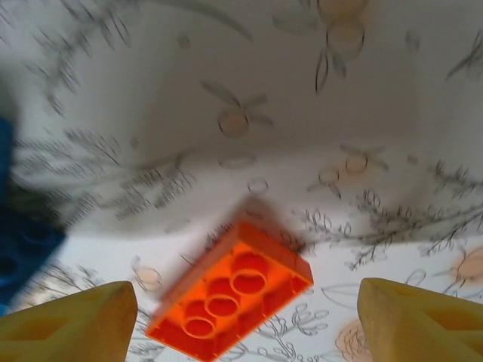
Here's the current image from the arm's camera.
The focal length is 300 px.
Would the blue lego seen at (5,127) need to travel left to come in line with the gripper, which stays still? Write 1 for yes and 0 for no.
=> 0
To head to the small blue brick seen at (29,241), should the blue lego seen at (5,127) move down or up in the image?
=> Down.
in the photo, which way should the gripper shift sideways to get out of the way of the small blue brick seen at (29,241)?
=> Right.
